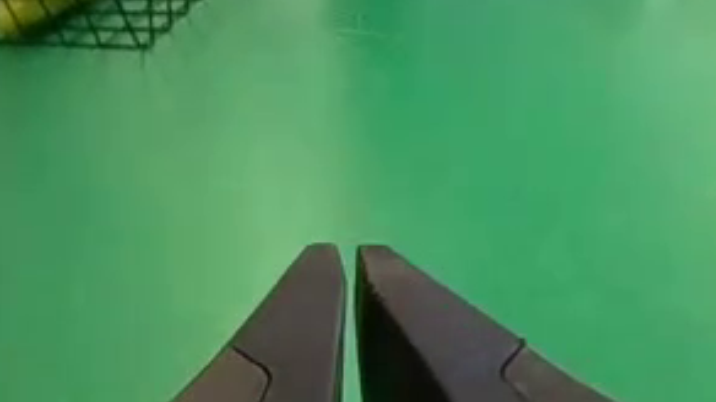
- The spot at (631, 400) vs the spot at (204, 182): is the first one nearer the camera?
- Yep.
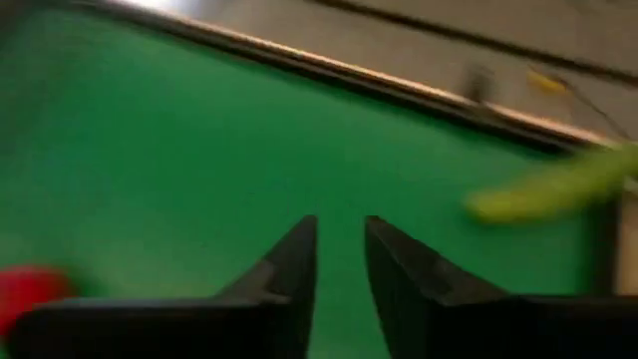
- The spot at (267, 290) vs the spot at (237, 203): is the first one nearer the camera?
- Yep.
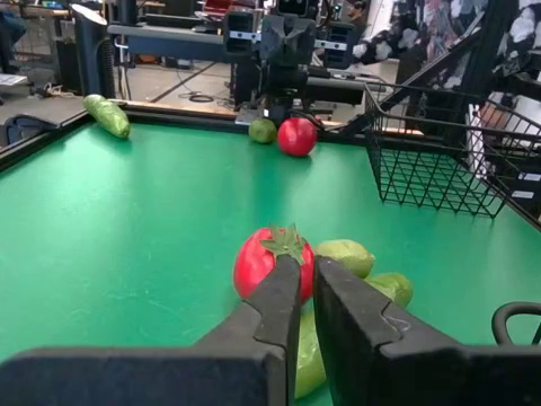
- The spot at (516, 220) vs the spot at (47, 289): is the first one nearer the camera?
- Nope.
